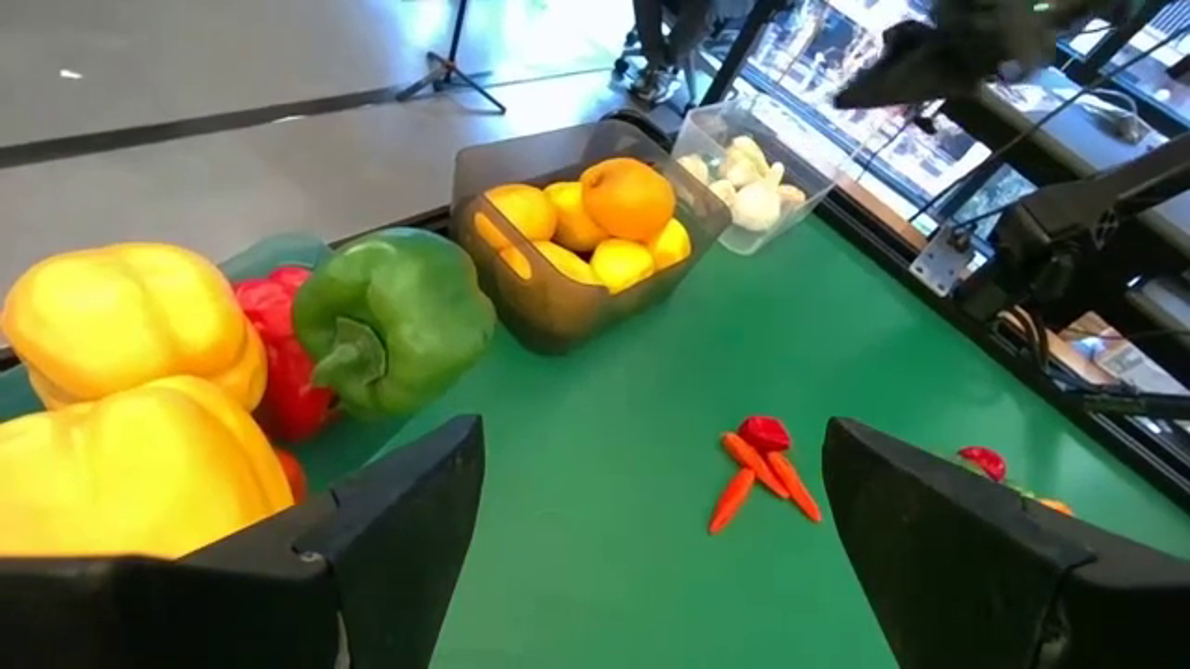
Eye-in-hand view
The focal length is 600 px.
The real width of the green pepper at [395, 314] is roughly 0.074 m.
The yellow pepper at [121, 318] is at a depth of 0.201 m.
